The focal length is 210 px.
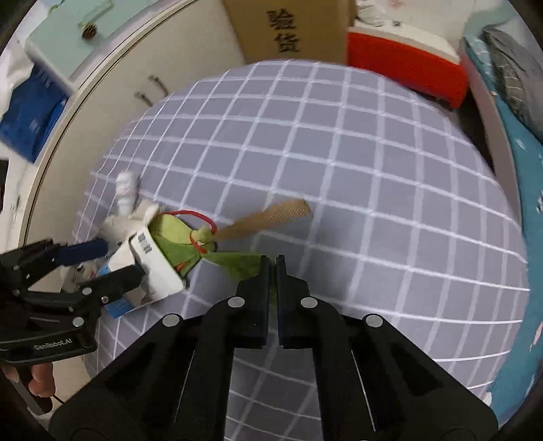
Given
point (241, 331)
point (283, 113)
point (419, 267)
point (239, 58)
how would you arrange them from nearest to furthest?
point (241, 331) < point (419, 267) < point (283, 113) < point (239, 58)

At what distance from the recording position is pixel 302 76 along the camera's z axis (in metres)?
0.198

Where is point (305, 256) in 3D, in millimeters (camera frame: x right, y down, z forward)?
(23, 32, 141)

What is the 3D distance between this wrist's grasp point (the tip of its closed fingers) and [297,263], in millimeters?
20

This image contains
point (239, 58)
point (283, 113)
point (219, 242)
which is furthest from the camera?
point (239, 58)

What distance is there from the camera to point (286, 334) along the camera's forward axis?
0.217ft

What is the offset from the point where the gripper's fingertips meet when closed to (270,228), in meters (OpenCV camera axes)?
(-0.002, -0.023, 0.023)

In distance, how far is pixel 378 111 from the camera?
0.165m

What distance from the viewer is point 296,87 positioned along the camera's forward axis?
0.634 ft

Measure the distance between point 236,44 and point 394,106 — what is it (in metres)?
0.893

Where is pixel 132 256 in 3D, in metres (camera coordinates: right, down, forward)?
(-0.113, 0.038, 0.139)

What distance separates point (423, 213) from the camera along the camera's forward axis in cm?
13.0

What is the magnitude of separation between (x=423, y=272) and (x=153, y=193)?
0.247 meters

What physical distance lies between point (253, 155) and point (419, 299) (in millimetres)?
176

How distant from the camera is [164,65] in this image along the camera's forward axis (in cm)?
46.9

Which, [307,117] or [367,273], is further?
[307,117]

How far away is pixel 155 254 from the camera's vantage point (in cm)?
14.7

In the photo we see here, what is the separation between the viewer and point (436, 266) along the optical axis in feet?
0.378

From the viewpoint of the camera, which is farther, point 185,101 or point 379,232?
point 185,101

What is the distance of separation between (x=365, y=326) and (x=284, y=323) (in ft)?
0.102

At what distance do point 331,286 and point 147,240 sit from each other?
0.473 ft

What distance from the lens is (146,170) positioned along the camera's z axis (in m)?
0.202

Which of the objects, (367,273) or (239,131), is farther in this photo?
(239,131)

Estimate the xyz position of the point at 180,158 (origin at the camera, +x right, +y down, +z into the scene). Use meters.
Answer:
(-0.093, -0.052, 0.194)

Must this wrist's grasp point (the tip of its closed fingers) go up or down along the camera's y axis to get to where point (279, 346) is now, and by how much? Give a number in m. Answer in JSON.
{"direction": "down", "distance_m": 0.059}

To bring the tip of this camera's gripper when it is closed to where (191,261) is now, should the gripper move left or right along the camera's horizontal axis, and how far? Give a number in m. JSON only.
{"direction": "left", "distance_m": 0.065}

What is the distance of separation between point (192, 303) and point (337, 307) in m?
0.109
